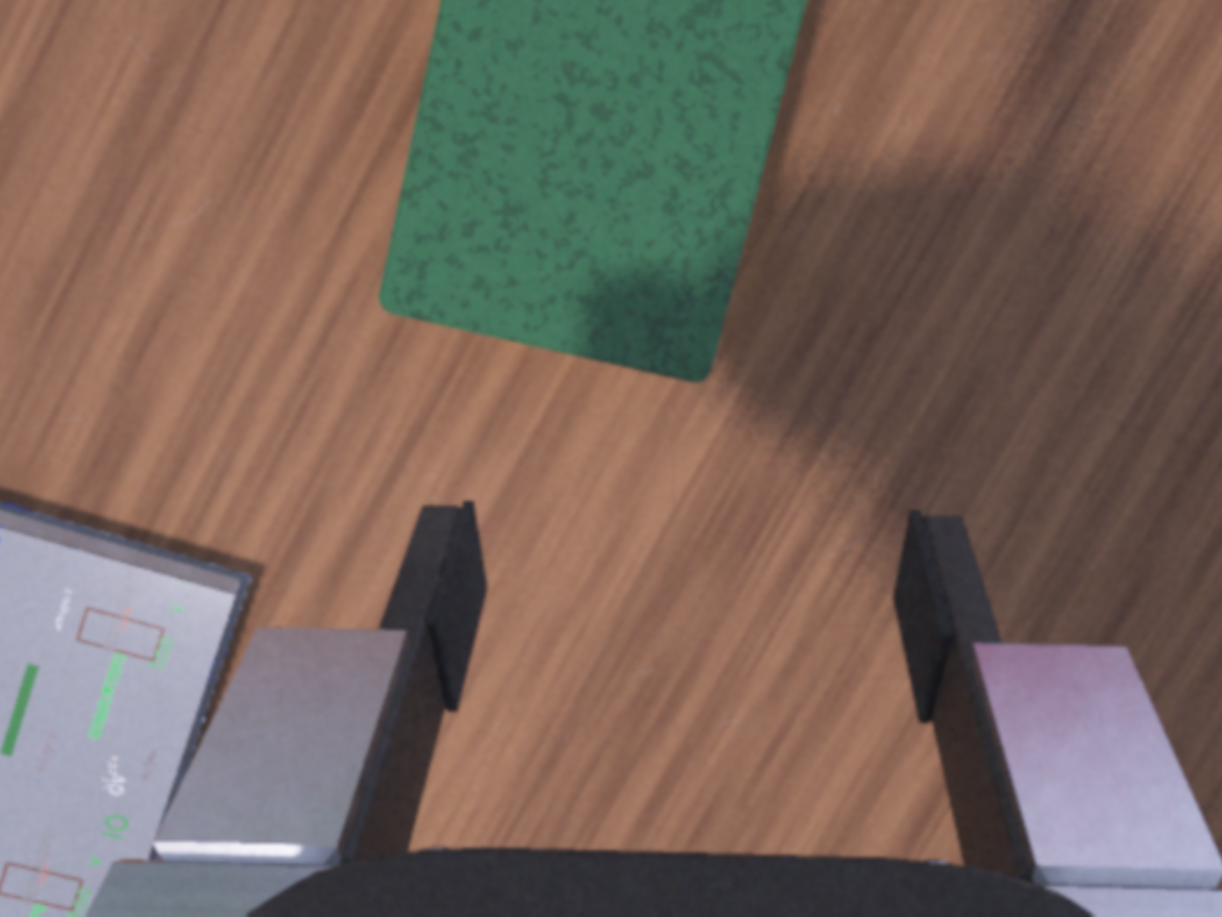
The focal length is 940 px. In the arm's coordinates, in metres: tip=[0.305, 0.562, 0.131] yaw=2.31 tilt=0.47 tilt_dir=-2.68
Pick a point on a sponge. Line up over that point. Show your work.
Sponge: pixel (604, 80)
Going straight down, the gripper lands at: (632, 388)
Error right in the picture ≈ -0.008 m
Error up in the picture ≈ 0.065 m
Picture right, in the arm's axes = (cos(yaw), sin(yaw)) = (cos(2.31), sin(2.31)) = (-0.674, 0.739)
Picture up, in the arm's axes = (-sin(yaw), cos(yaw)) = (-0.739, -0.674)
Move = error right * picture right + error up * picture up = -0.008 * (-0.674, 0.739) + 0.065 * (-0.739, -0.674) = (-0.043, -0.050) m
Target = tip + move = (0.305, 0.562) + (-0.043, -0.050) = (0.262, 0.512) m
Length of the move = sqrt((-0.043)^2 + (-0.050)^2) = 0.066 m
Lined up before the move (within 0.02 m)? 0.066 >= 0.02, so no
